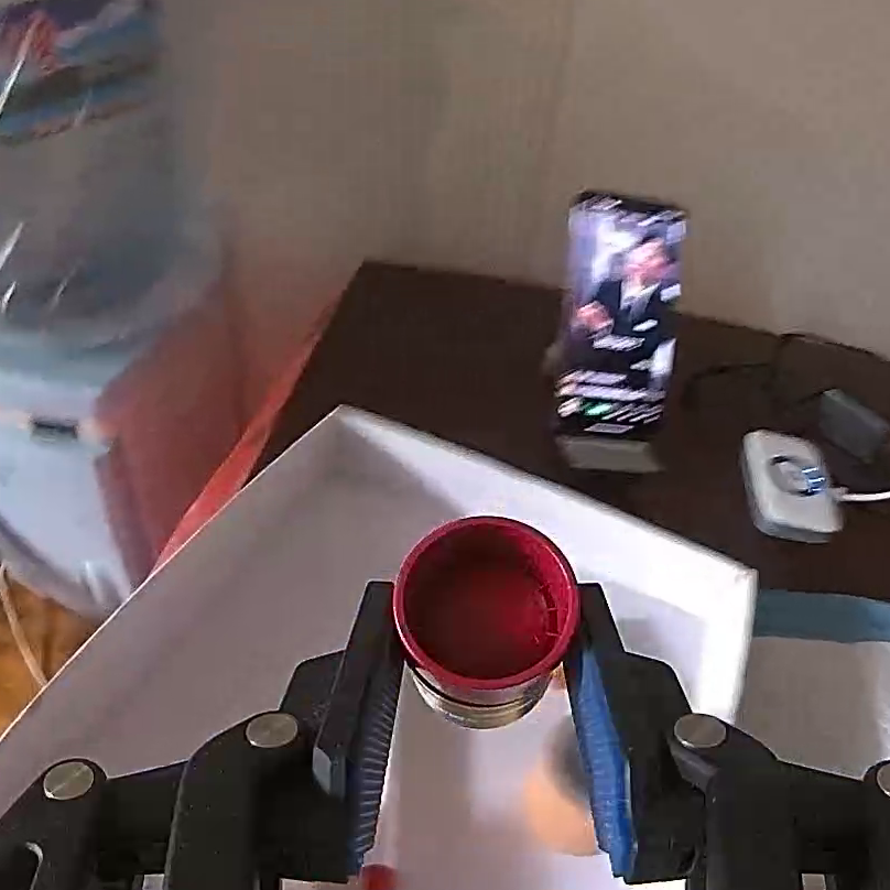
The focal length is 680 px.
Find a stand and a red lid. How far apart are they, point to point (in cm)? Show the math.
Stand: pixel (609, 455), depth ≈ 43.6 cm
Red lid: pixel (486, 608), depth ≈ 11.3 cm
Gap in the image plane ≈ 8.6 cm
Depth gap = 43.6 - 11.3 = 32.3 cm
Total distance = sqrt(gap in the image plane^2 + depth gap^2) = sqrt(8.6^2 + 32.3^2) = 33.4 cm
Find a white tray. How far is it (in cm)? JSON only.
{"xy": [720, 597], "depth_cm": 34.3}
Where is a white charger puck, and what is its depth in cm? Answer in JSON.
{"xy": [792, 487], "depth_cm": 43.4}
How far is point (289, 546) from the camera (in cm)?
35.5
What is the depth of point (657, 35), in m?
0.527
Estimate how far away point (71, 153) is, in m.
0.426
